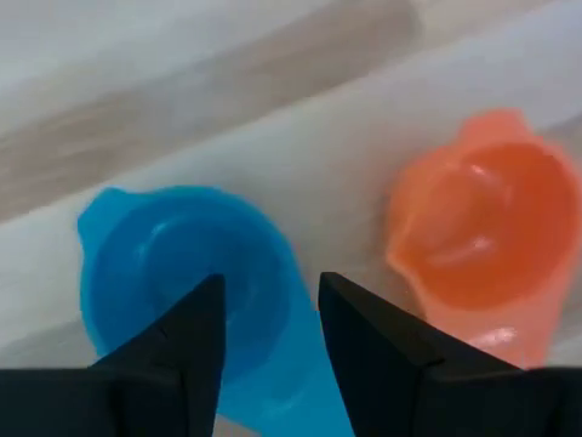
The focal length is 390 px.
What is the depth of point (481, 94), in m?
0.149
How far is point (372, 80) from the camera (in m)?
0.146
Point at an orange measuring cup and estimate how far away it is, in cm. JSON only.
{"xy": [488, 231], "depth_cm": 14.5}
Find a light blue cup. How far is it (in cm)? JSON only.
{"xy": [169, 236], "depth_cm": 14.4}
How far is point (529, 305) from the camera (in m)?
0.132
